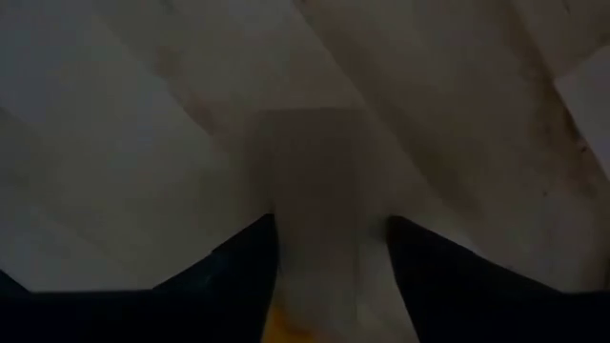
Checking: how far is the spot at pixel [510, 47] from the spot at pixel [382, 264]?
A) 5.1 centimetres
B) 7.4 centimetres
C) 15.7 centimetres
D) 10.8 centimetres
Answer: B
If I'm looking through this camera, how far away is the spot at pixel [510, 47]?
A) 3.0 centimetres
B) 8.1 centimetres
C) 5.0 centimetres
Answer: B
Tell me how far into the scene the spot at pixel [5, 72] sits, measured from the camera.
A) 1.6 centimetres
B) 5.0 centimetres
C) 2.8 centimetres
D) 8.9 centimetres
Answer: D
